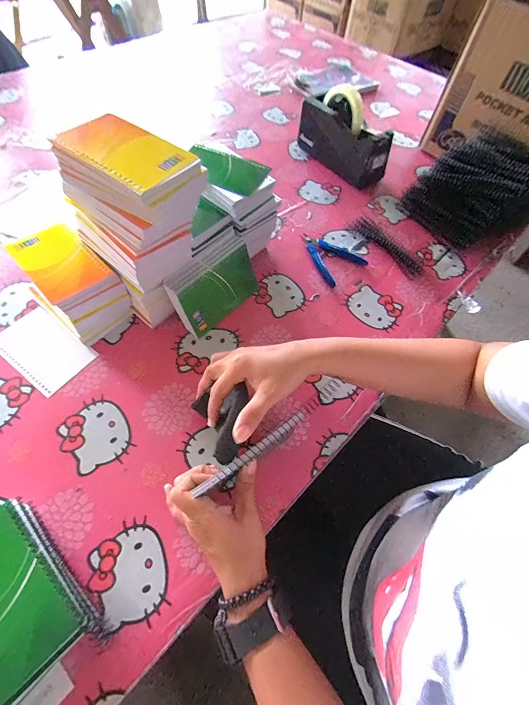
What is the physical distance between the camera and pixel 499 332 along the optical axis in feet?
5.31

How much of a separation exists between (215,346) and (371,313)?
0.25 m

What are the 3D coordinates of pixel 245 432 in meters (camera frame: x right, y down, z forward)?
(-0.017, 0.074, 0.287)

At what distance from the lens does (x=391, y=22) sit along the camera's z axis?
4.985 ft

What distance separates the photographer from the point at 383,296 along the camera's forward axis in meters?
0.51

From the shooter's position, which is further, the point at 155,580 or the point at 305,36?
the point at 305,36

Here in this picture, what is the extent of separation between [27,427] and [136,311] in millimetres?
196

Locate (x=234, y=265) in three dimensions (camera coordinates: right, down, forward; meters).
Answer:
(-0.042, -0.125, 0.452)

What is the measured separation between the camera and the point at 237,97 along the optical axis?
817 mm

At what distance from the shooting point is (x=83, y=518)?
1.098 feet

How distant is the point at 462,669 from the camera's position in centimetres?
17.4

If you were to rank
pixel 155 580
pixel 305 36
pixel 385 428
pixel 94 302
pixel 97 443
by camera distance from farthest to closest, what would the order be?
pixel 305 36 → pixel 385 428 → pixel 94 302 → pixel 97 443 → pixel 155 580

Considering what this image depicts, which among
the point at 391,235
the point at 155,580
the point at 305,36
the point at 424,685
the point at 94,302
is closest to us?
the point at 424,685

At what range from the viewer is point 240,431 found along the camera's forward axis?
288mm

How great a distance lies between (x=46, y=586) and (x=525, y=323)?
6.714ft

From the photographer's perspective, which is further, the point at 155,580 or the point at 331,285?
the point at 331,285

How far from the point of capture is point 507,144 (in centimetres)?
54.8

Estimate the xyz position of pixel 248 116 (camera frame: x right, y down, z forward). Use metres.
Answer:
(-0.040, -0.579, 0.771)

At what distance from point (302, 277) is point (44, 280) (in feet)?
1.18

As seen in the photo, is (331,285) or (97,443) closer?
(97,443)

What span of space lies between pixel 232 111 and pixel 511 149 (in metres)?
0.62

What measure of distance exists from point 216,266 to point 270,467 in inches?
10.68

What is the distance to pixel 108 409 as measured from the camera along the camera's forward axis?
392mm
